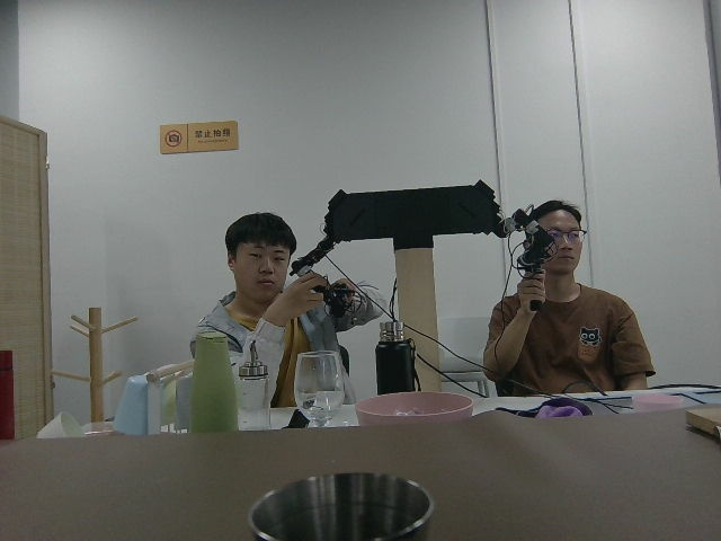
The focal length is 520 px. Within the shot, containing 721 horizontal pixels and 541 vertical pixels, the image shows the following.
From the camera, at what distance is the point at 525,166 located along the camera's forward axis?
2636 mm

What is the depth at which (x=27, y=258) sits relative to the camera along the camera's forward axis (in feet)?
5.826

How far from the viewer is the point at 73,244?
8.736ft

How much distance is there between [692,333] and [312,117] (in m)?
2.177

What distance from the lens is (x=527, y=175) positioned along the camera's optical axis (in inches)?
103.66

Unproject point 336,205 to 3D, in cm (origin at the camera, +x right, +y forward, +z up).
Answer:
(-6.4, 133.6, 17.3)

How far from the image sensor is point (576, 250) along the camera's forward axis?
5.535 feet

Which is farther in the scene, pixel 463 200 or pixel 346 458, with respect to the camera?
pixel 463 200

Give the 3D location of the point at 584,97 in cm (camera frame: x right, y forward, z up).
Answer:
(112.5, 264.1, 88.8)

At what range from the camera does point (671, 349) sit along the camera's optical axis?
8.447 feet

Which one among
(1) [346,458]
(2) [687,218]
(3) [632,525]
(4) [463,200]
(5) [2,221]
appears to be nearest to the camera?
(3) [632,525]

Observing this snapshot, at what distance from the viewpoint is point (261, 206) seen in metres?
2.659

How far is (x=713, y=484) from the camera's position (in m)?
0.429

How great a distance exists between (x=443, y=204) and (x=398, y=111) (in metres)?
1.516

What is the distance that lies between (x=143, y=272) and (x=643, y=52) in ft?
9.082

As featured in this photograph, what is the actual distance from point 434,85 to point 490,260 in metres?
0.943

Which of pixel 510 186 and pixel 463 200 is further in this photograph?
pixel 510 186

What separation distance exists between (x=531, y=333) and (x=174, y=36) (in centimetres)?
232.2

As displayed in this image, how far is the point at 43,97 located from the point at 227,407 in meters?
2.671

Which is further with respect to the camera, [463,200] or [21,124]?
[21,124]

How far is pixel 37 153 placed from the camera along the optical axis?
6.027ft

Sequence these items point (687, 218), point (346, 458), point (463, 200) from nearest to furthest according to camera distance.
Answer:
1. point (346, 458)
2. point (463, 200)
3. point (687, 218)

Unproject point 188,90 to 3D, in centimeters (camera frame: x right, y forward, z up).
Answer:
(-89.1, 270.4, 94.4)
